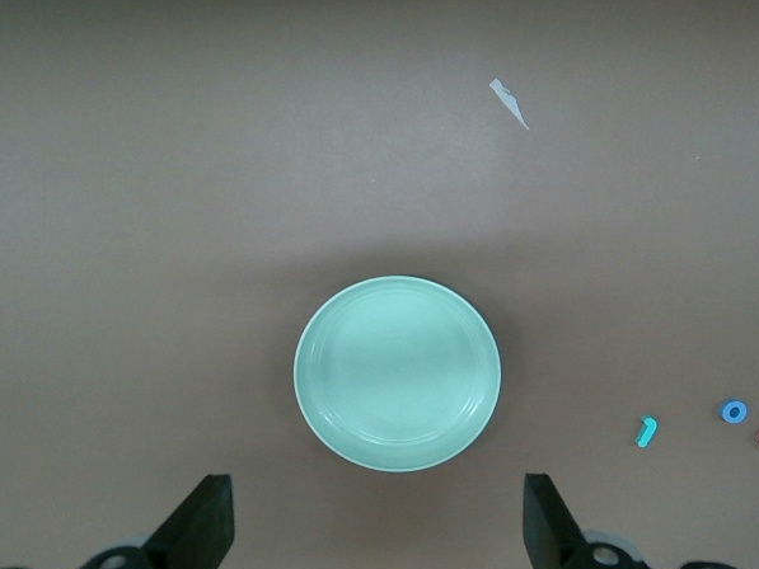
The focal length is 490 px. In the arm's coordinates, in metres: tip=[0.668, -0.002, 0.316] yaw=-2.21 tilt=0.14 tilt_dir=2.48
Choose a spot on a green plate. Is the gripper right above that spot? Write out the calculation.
Green plate: at (397, 363)
Where the gripper would land: (400, 289)
Error right in the picture ≈ -0.005 m
Error up in the picture ≈ -0.076 m
Picture right, in the arm's axes = (cos(yaw), sin(yaw)) = (cos(-2.21), sin(-2.21)) = (-0.597, -0.803)
Picture up, in the arm's axes = (-sin(yaw), cos(yaw)) = (0.803, -0.597)
Move = error right * picture right + error up * picture up = -0.005 * (-0.597, -0.803) + (-0.076) * (0.803, -0.597) = (-0.058, 0.049) m
Goal = tip + move = (0.668, -0.002) + (-0.058, 0.049) = (0.610, 0.047) m
Length of the move = sqrt((-0.058)^2 + 0.049^2) = 0.076 m
Lined up (within 0.02 m)? 0.076 >= 0.02, so no
